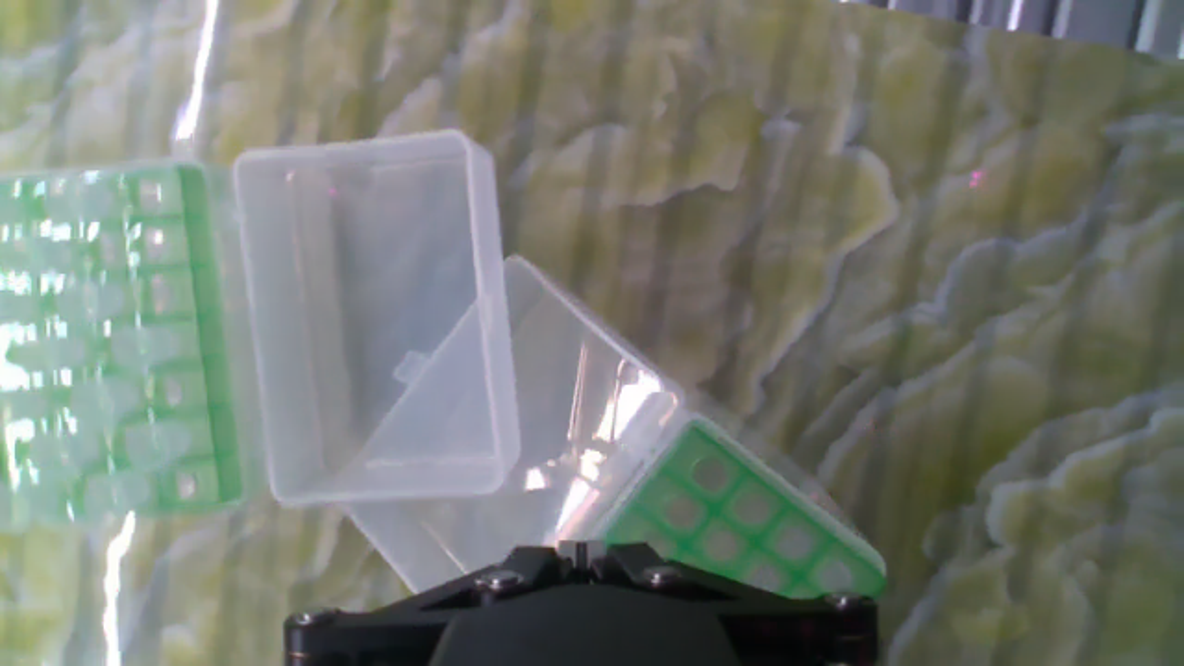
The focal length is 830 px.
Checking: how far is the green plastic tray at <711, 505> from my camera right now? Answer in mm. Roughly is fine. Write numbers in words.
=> Two hundred ninety-two millimetres.
